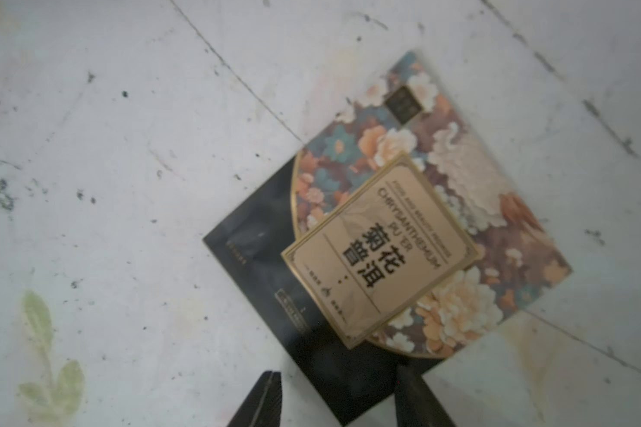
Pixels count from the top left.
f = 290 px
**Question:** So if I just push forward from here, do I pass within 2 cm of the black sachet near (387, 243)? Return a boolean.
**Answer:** False

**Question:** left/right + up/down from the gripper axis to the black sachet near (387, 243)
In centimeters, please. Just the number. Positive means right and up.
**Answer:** (1.7, 3.8)

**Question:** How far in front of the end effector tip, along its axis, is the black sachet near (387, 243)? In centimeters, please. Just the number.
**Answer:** 2.0

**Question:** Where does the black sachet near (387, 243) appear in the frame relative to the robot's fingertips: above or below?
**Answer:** Above

